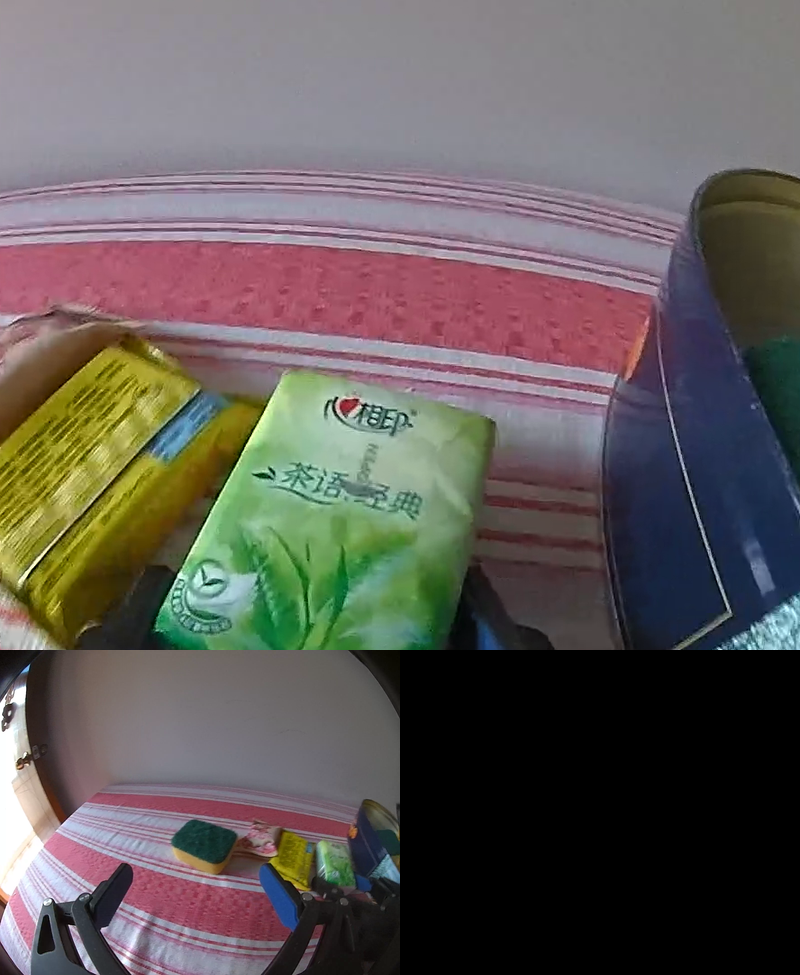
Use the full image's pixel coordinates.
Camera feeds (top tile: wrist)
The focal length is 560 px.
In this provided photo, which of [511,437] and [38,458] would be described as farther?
[511,437]

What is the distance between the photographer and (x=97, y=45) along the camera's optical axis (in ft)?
0.829

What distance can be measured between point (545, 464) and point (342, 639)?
100 mm

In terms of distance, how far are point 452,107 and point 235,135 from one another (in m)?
0.123

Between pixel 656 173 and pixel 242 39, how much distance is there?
0.813 ft

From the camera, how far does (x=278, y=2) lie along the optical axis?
24.7 cm

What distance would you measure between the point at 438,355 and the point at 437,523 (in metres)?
0.099

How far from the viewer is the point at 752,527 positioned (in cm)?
8.0

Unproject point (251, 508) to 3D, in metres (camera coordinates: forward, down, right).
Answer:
(0.103, 0.036, -0.029)

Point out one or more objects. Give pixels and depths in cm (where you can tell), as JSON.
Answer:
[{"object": "red-and-white striped tablecloth", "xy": [323, 299]}, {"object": "yellow packet", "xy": [96, 479]}, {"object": "green tissue pack", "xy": [329, 533], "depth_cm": 10.0}, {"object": "blue tin", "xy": [690, 498], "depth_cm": 10.4}]

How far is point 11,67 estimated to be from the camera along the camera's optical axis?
0.826 feet

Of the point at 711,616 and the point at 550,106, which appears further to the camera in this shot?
the point at 550,106

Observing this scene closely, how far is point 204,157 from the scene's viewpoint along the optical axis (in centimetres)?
30.9

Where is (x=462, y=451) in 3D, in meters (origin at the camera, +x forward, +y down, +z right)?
(0.121, 0.028, 0.014)

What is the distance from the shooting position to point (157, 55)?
26.2 cm

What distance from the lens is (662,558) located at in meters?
0.109

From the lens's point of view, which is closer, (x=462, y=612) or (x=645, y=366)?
(x=462, y=612)

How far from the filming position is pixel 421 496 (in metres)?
0.110
